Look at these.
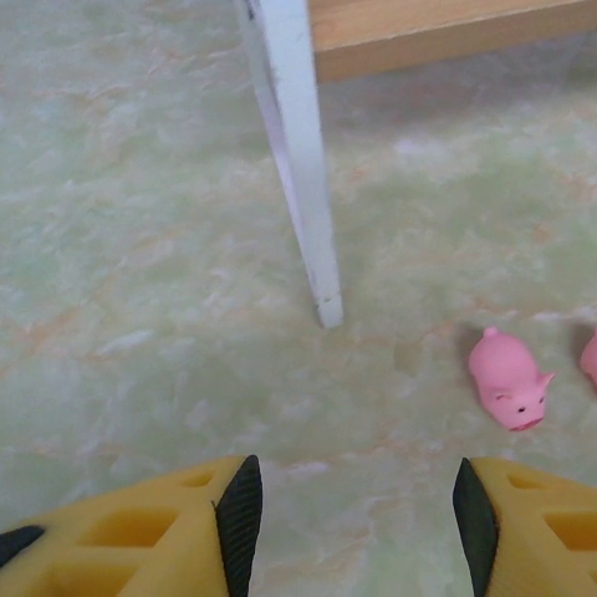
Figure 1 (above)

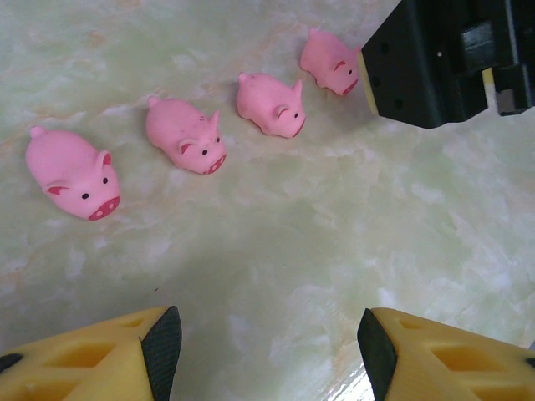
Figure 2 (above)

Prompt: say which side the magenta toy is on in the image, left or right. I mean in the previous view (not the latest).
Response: Right

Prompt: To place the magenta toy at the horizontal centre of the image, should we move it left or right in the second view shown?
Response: Right

